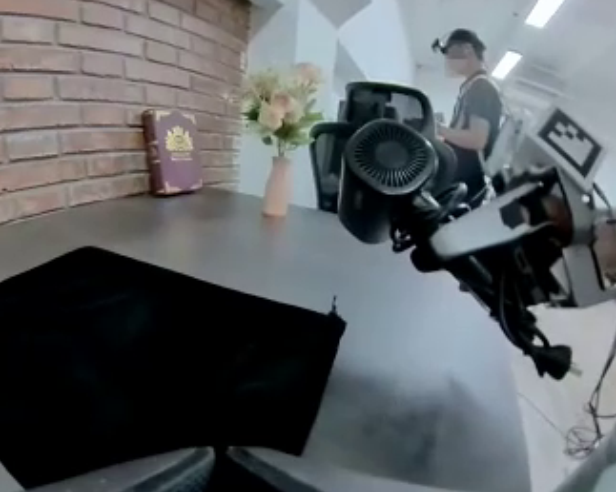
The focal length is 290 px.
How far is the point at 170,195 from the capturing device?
72.0cm

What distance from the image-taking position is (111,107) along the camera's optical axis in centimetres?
56.5

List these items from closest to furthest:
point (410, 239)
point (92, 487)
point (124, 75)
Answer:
point (92, 487) → point (410, 239) → point (124, 75)

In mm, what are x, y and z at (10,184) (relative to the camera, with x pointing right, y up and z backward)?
(-550, 156, -369)

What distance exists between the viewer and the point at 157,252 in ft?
1.192

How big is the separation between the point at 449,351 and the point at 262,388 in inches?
8.31

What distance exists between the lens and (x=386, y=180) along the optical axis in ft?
0.777

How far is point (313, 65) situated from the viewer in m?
0.523

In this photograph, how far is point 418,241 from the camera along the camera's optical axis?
0.254m

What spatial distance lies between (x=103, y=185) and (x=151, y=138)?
0.176 m

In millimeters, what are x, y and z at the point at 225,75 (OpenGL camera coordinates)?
(-249, 609, -944)

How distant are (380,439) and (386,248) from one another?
44.3cm

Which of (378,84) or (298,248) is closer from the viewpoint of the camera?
(298,248)

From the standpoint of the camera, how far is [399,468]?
0.154m

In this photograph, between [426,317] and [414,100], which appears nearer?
[426,317]

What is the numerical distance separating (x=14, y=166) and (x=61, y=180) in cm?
11.2

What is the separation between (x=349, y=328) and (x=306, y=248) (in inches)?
8.57

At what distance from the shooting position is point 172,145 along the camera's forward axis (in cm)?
70.6

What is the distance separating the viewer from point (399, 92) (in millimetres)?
915

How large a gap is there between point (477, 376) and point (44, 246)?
57.7 cm

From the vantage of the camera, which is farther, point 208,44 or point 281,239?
point 208,44

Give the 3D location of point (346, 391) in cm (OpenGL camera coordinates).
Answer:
(3.4, -10.9, -20.8)

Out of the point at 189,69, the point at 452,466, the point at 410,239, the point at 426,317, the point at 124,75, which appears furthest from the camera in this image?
the point at 189,69
